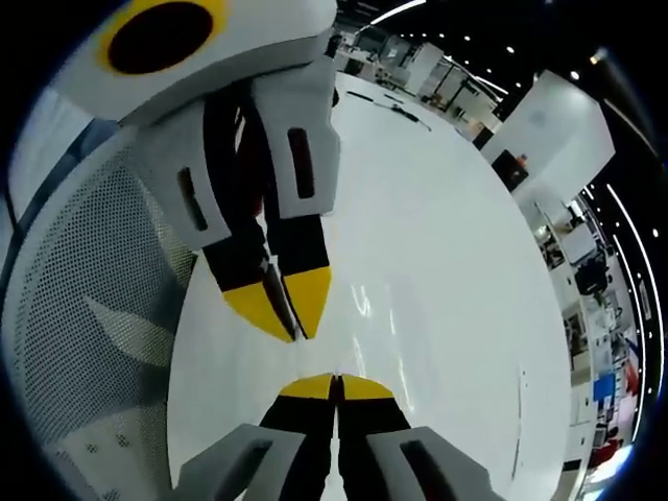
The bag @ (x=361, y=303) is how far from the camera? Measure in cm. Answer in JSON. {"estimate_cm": 26.1}
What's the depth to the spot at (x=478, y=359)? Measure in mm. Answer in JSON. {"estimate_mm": 279}
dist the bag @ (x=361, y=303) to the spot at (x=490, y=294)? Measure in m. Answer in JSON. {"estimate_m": 0.302}
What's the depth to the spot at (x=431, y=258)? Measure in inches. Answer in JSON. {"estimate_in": 13.6}
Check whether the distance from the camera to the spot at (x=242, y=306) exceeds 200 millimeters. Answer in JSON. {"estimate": false}
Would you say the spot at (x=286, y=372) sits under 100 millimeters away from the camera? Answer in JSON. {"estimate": false}
